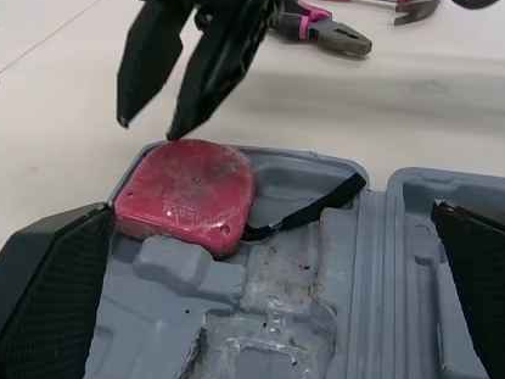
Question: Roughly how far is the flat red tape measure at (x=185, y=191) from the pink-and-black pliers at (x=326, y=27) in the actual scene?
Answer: The actual distance between the flat red tape measure at (x=185, y=191) and the pink-and-black pliers at (x=326, y=27) is close to 21.9 cm.

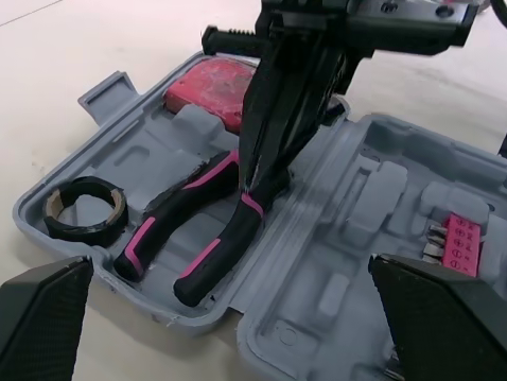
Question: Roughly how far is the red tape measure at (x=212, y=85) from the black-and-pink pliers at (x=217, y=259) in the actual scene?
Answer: The actual distance between the red tape measure at (x=212, y=85) and the black-and-pink pliers at (x=217, y=259) is close to 15.3 cm.

